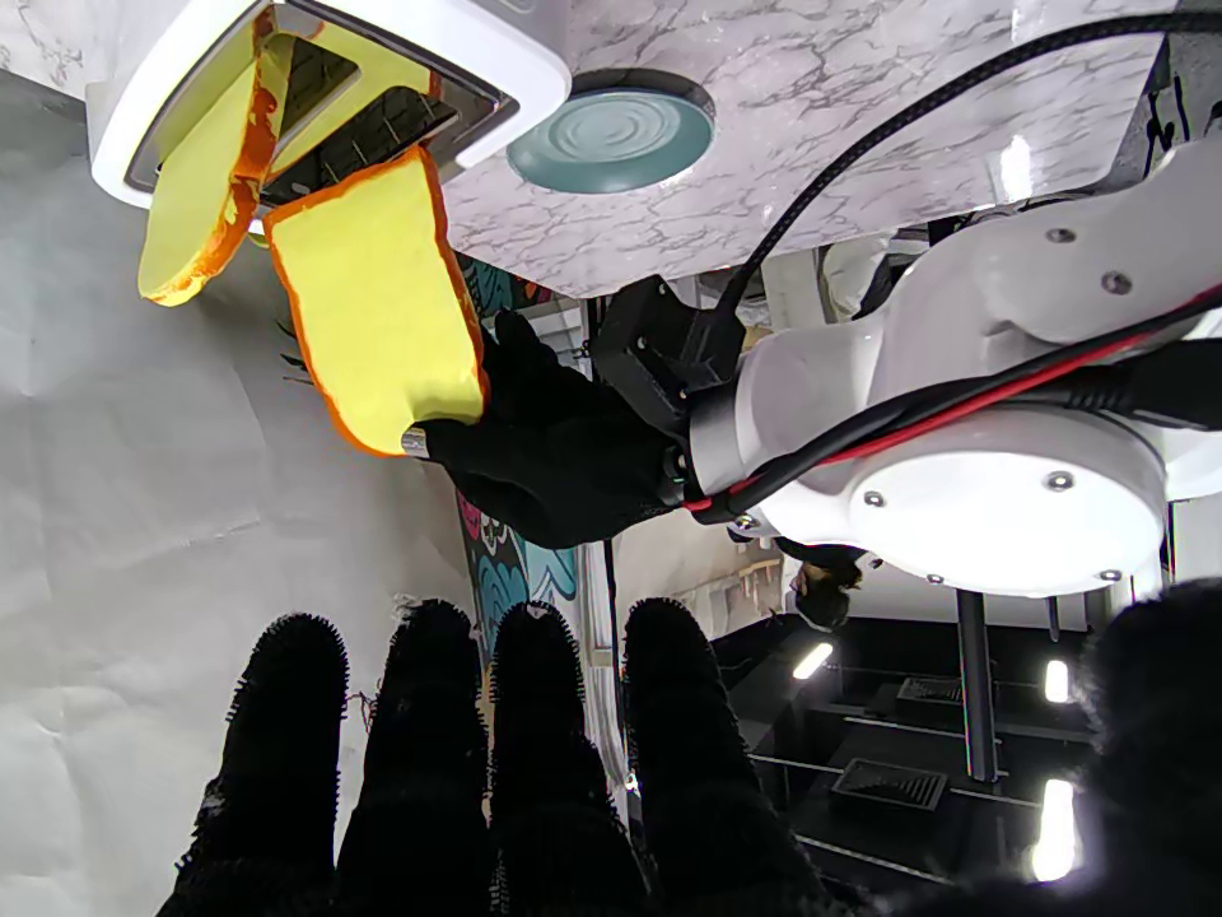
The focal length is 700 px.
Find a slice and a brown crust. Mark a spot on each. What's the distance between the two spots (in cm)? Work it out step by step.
Slice: pixel (386, 322), depth ≈ 33.1 cm
Brown crust: pixel (301, 205), depth ≈ 32.5 cm
Gap in the image plane ≈ 6.6 cm
Depth gap = 33.1 - 32.5 = 0.6 cm
Distance = sqrt(gap in the image plane^2 + depth gap^2) = sqrt(6.6^2 + 0.6^2) = 6.6 cm
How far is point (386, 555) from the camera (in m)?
1.021
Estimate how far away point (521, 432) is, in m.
0.330
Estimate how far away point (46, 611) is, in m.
0.686
